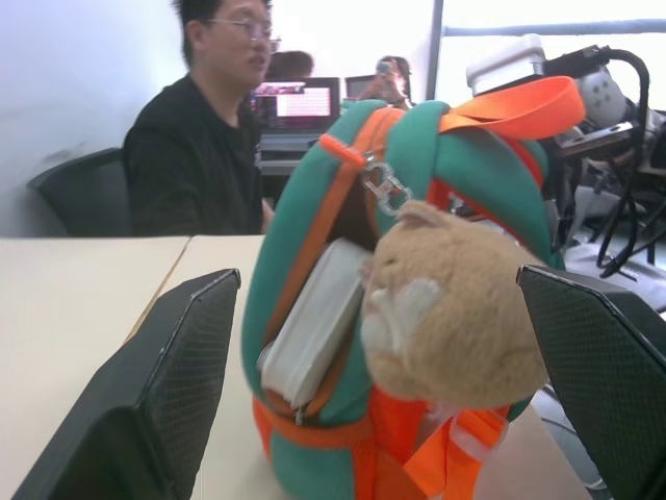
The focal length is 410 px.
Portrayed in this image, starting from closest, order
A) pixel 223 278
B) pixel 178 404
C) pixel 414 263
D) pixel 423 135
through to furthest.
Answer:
pixel 178 404
pixel 223 278
pixel 414 263
pixel 423 135

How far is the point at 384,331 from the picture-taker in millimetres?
128

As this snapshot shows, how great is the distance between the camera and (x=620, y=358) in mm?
67

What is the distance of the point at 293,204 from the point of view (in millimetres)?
203

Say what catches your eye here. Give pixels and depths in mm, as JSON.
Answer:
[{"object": "white box", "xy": [314, 326], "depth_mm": 200}, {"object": "person", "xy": [203, 136], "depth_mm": 856}]

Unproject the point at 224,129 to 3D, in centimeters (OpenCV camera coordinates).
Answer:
(-23.5, -26.4, 88.6)

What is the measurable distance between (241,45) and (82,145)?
1.367 feet

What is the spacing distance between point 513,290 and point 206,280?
79 millimetres

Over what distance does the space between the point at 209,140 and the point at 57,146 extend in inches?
12.34

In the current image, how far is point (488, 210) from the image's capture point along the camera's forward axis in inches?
7.35

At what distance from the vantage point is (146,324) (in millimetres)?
70

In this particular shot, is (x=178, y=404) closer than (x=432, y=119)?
Yes

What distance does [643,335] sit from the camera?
0.07 m

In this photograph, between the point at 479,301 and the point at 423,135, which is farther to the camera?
the point at 423,135

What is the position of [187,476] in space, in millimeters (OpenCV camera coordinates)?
(-24, 37, 68)

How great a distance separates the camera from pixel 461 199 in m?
0.19

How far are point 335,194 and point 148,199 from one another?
2.434 ft

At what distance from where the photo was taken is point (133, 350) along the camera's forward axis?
6.4 centimetres
